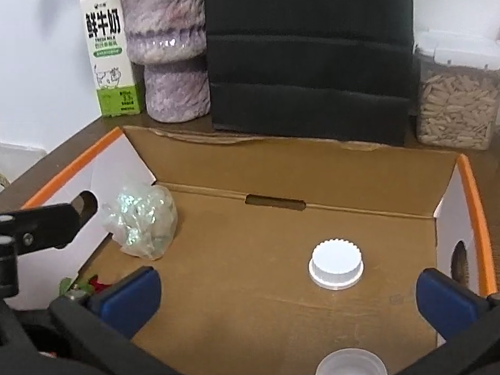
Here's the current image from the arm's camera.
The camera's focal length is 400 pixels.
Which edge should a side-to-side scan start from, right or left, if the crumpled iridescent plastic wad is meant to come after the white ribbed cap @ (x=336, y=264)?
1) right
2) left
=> 1
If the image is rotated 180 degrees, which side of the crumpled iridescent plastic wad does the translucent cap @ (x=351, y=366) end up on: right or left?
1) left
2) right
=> 1
